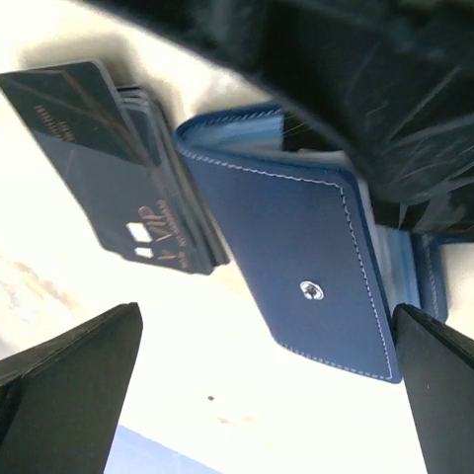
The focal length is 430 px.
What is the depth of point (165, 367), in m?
0.328
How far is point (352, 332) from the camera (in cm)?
14.8
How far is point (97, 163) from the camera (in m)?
0.166
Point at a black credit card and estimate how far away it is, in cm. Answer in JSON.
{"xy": [104, 155], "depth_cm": 16.2}
